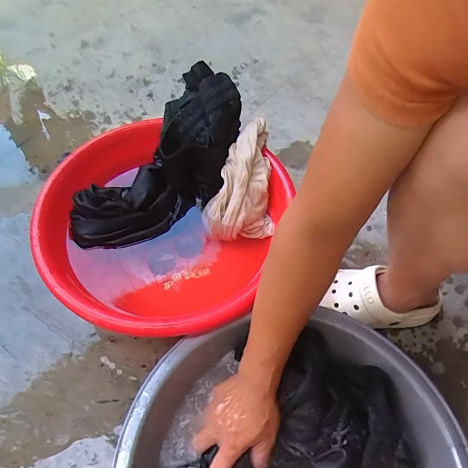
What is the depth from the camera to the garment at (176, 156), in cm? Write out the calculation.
Edges: (234, 84), (83, 249)
Physical size parallel to the image plane ≈ 35.0 cm
Apparent size = √((234 - 83)² + (249 - 84)²) = 224 px
Focal length ≈ 350 px
Distance from the camera = focal length × physical size / apparent size = 350 × 35.0 / 224 = 54.7 cm
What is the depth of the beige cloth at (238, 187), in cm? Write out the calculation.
Edges: (255, 118), (261, 239)
Physical size parallel to the image plane ≈ 19.5 cm
Apparent size = √((261 - 255)² + (239 - 118)²) = 121 px
Distance from the camera = focal length × physical size / apparent size = 350 × 19.5 / 121 = 56.4 cm
